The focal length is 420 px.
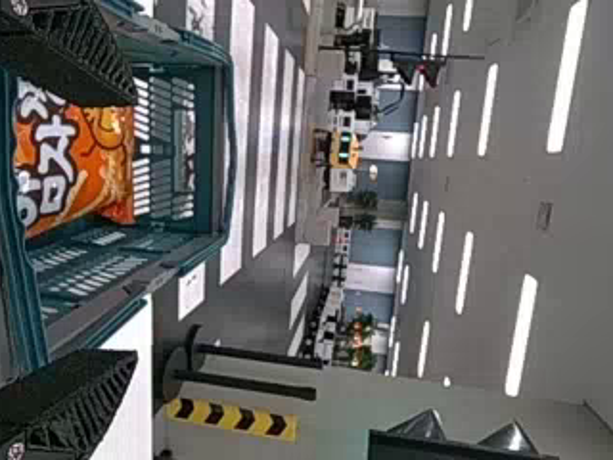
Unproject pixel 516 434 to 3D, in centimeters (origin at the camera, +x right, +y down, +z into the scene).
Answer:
(88.7, 86.6, 177.8)

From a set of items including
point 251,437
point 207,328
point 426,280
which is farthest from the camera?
point 426,280

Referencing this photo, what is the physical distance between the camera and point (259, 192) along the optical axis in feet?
13.561

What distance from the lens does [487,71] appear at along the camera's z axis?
20.066ft

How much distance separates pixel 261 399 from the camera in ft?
8.480

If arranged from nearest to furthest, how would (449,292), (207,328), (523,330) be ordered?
(207,328), (523,330), (449,292)

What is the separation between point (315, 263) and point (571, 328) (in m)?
6.929

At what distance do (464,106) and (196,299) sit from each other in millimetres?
6488

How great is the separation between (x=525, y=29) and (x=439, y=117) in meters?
4.702

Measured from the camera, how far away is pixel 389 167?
1310.4 cm

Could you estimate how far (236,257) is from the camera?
3.630 meters

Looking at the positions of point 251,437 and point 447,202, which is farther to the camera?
point 447,202

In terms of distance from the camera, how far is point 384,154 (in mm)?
13093

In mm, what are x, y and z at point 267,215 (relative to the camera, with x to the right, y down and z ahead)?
(-439, -161, 4612)

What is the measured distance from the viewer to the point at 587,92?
3.309 m

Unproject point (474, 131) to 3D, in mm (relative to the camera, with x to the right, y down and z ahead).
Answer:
(2645, -1564, 6625)

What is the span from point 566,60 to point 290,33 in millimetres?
2813

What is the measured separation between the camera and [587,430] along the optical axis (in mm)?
2580

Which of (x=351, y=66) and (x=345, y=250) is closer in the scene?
(x=351, y=66)

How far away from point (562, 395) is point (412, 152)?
10.471 meters

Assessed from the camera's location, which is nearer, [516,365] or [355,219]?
[516,365]

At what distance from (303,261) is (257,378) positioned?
5.047m

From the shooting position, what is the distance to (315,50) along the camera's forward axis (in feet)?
19.567
